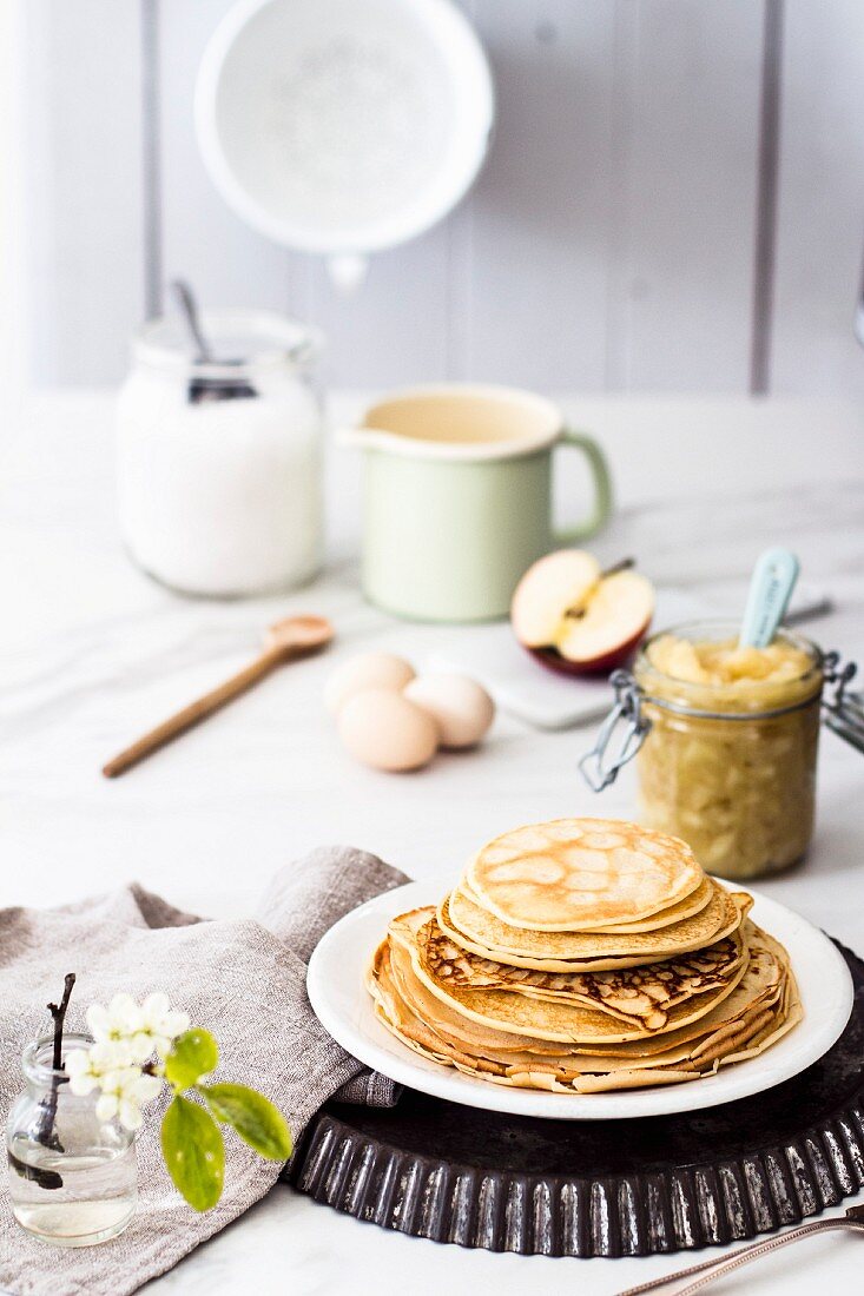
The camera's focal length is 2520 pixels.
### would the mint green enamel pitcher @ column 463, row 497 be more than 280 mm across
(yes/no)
No.

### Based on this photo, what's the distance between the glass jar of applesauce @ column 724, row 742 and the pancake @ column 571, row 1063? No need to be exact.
Around 25 cm.

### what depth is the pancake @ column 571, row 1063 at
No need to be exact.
Around 95 cm.

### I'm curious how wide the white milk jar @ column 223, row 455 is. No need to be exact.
Around 12 cm.

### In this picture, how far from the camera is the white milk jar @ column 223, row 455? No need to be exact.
Around 149 cm.

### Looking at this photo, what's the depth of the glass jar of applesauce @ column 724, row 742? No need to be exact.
Around 116 cm.

